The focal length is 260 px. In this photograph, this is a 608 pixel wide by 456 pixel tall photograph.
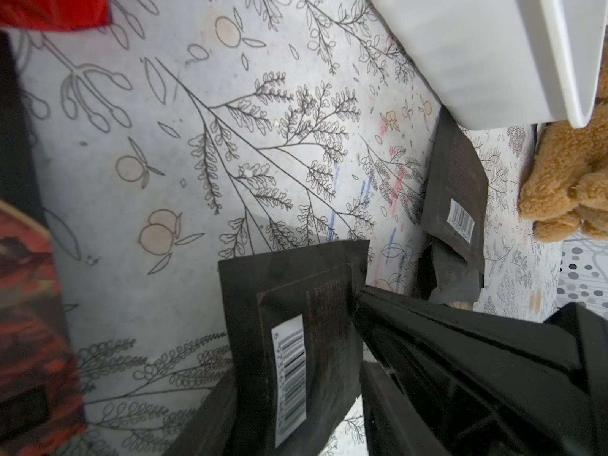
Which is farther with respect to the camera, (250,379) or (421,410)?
(421,410)

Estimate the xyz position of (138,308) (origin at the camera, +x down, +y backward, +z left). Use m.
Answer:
(0.023, -0.076, 0.050)

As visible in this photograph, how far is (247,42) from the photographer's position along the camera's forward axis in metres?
0.092

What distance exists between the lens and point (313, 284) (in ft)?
0.327

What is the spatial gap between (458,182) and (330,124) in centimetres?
11.1

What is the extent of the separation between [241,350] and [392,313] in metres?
0.068

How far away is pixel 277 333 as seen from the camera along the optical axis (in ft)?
0.271

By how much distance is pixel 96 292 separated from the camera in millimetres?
70

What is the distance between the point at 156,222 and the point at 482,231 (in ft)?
0.724

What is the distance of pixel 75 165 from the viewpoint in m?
0.066

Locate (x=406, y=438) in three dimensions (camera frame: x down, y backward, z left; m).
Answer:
(0.046, -0.060, -0.024)

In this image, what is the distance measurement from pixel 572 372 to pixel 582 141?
311mm

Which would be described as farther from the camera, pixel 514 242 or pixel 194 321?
pixel 514 242

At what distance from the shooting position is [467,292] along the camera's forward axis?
0.623 ft

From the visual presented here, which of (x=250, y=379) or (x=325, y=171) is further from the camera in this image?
(x=325, y=171)

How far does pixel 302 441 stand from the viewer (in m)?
0.094

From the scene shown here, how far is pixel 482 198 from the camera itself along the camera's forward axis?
201 millimetres

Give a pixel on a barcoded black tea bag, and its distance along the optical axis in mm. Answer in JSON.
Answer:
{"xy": [286, 301], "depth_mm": 87}
